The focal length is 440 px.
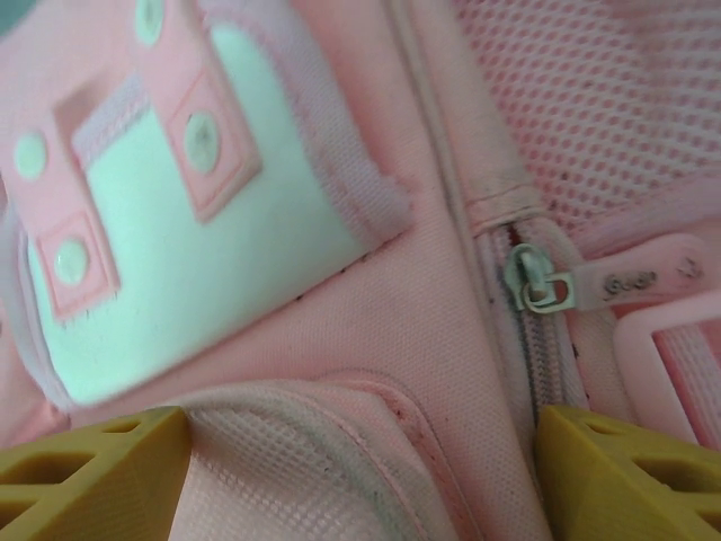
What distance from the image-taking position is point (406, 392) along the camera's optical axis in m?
0.093

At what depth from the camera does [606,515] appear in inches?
2.65

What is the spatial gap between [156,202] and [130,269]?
0.024 metres

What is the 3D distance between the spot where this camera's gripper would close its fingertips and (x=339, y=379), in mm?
14

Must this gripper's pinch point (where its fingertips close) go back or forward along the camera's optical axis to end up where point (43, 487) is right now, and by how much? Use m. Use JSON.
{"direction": "back", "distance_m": 0.032}

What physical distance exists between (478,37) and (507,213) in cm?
4.1

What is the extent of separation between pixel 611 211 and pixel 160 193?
115mm

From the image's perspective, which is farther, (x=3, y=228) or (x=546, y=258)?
(x=3, y=228)

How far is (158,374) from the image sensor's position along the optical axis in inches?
5.26

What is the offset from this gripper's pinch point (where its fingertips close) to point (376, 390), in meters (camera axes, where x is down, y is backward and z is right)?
(-0.009, -0.002, 0.002)

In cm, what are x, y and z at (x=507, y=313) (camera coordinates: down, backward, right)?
(1.0, -9.5, 3.1)

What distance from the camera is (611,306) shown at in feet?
0.296

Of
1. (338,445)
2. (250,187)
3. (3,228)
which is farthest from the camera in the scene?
(3,228)

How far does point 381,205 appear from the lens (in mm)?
98

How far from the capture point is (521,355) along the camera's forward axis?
94 mm

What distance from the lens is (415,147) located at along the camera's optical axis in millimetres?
98

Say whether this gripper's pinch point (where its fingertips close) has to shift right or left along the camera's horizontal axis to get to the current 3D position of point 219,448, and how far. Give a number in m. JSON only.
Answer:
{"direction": "left", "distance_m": 0.031}

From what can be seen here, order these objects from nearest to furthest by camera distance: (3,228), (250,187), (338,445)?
(338,445)
(250,187)
(3,228)

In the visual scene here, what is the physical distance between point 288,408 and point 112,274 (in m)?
0.088

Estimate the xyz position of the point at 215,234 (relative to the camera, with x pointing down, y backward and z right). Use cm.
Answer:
(-0.9, -11.5, -3.9)

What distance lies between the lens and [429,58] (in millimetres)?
99

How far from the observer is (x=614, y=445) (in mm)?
73

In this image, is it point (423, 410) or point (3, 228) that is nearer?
point (423, 410)

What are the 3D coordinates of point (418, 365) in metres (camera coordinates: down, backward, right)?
(0.020, -0.093, 0.012)

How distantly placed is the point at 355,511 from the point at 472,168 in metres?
0.073

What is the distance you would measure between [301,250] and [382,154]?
0.029 m
